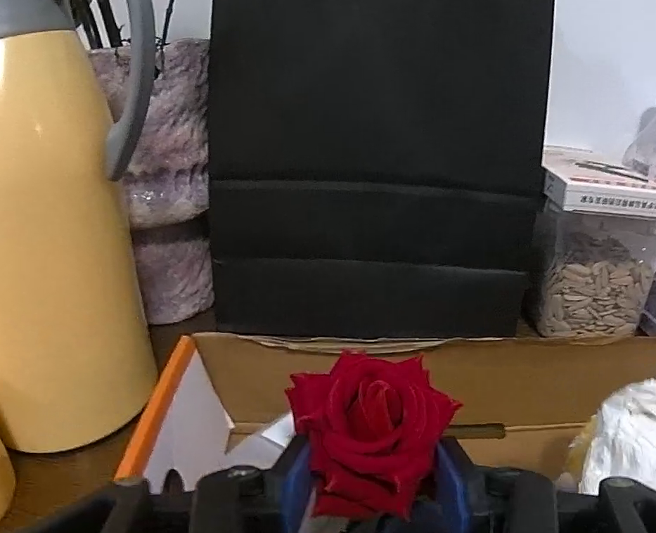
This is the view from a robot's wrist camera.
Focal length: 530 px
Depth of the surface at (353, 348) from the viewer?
289 millimetres

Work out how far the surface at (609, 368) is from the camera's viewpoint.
291 millimetres

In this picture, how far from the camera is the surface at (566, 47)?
437 millimetres

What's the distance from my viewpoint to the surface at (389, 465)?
133 millimetres

